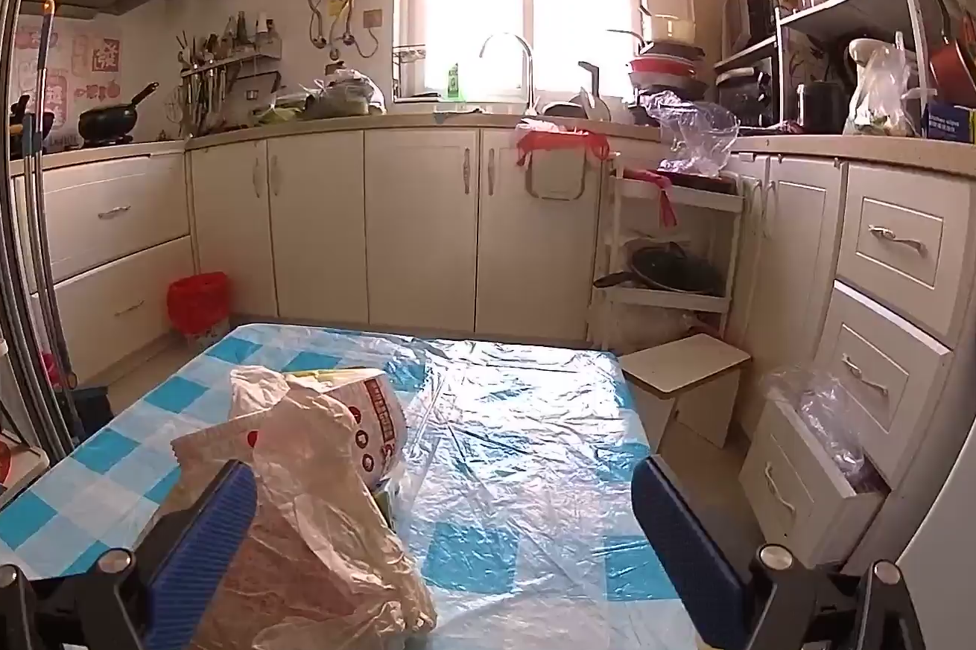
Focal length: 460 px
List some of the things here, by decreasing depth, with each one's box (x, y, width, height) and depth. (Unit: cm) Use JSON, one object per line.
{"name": "red trash bin", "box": [167, 272, 64, 72], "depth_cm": 143.6}
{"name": "crumpled plastic bag", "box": [307, 68, 78, 50], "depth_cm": 132.9}
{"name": "black wok", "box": [78, 82, 81, 59], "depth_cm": 123.9}
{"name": "black frying pan", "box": [593, 243, 130, 53], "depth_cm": 115.1}
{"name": "white rolling cart", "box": [592, 158, 153, 191], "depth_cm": 97.4}
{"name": "clear plastic bag", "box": [639, 91, 100, 85], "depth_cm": 91.3}
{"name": "white stool", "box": [618, 334, 132, 117], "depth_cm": 83.1}

